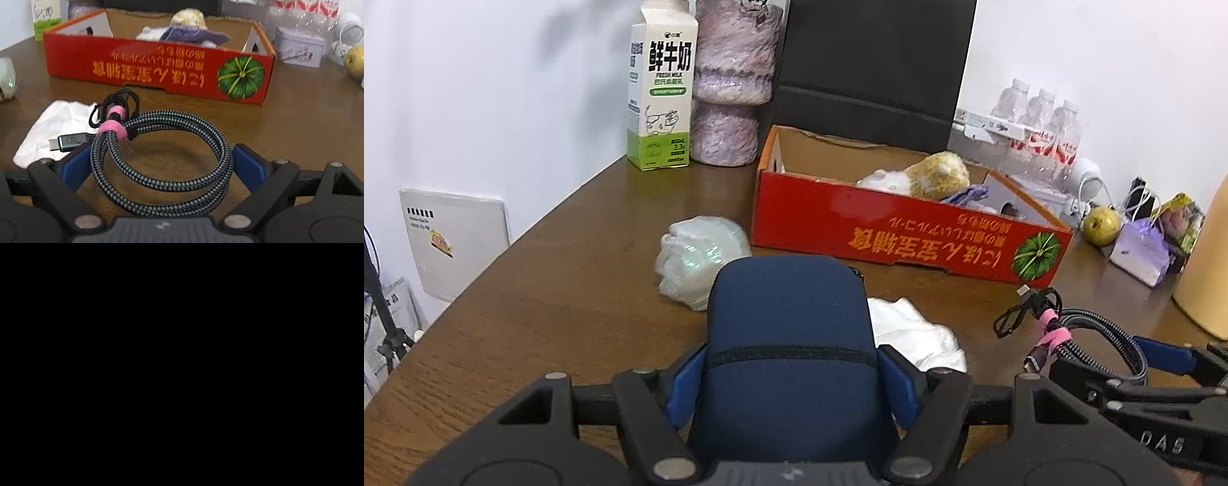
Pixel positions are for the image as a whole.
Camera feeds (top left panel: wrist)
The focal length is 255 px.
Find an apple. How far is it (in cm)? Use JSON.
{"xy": [356, 55], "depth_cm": 40.7}
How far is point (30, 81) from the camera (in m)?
0.355
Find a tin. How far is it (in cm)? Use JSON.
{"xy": [300, 47], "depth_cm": 46.4}
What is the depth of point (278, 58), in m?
0.493
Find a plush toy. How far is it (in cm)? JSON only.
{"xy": [188, 18], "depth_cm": 37.4}
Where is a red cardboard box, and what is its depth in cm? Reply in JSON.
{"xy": [159, 69], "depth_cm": 32.3}
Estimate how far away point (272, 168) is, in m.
0.097
